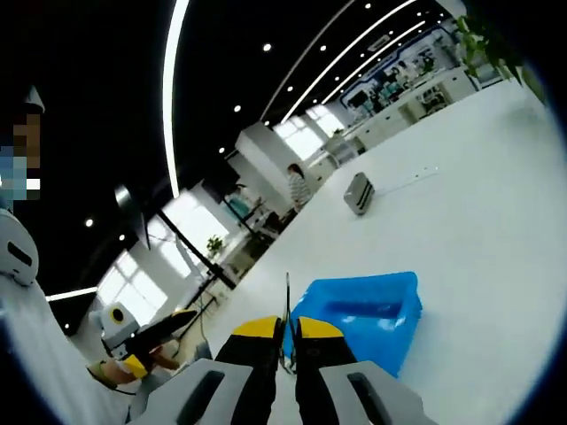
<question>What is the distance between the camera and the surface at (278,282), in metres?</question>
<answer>0.498m</answer>
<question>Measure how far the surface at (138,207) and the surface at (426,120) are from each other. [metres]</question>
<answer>1.276m</answer>
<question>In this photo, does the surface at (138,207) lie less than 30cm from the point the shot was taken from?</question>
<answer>nope</answer>
